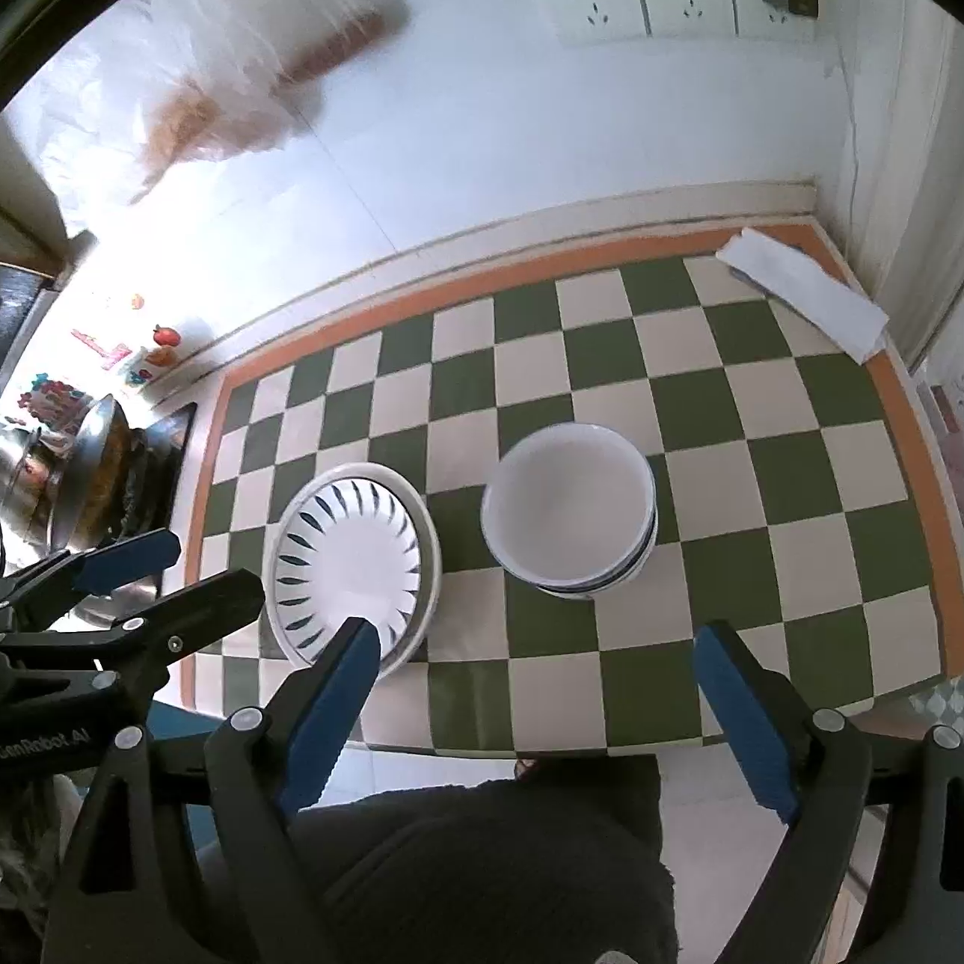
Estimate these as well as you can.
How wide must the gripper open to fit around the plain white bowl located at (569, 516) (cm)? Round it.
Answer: around 12 cm
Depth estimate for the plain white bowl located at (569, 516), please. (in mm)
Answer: around 304 mm
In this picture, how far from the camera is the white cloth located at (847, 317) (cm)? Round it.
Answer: around 37 cm
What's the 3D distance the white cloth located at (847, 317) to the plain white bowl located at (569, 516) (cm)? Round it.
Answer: around 37 cm
